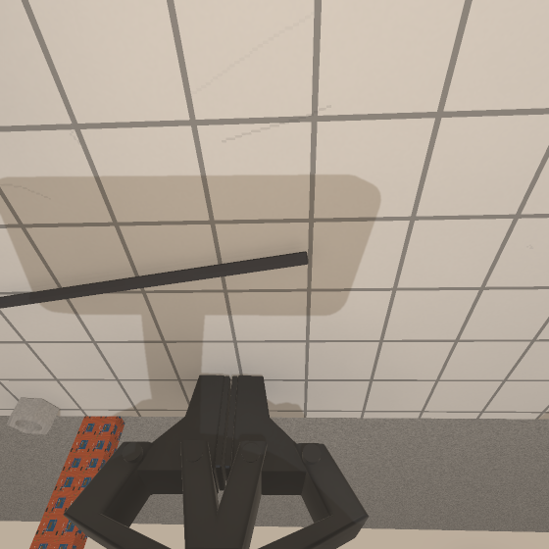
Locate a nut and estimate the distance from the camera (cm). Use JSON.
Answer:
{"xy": [33, 413], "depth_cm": 12.2}

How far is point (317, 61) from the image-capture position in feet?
0.178

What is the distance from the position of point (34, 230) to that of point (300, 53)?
6.3 cm

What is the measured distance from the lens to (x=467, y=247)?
0.252 feet

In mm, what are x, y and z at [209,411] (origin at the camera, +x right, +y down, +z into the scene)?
(-18, 38, 102)

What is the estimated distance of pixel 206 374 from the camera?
0.113 m

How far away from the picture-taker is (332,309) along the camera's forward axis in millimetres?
91

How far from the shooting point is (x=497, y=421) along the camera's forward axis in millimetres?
2084

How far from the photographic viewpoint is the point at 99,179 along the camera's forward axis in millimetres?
68

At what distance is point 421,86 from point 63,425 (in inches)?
108.80

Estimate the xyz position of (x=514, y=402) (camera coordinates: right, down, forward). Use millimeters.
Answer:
(78, 41, 120)

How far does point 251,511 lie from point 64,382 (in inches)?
2.92

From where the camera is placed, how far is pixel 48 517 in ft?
5.809

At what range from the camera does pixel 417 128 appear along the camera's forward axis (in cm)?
6.0

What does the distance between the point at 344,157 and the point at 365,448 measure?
2655 millimetres
